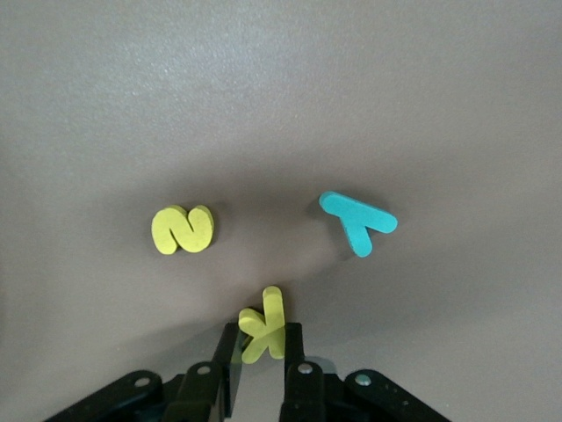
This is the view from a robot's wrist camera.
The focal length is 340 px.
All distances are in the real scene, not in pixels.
distance point (345, 300) to point (327, 301):
0.009 metres.
point (79, 77) z-depth:
0.132 metres.
point (345, 300) observed depth:
0.164 metres.
point (368, 330) distance from viewpoint:
0.169 metres.
point (292, 130) depth estimate:
0.144 metres.
distance camera to point (118, 251):
0.148 metres.
3D distance between point (79, 77) and point (292, 130):
0.087 metres.
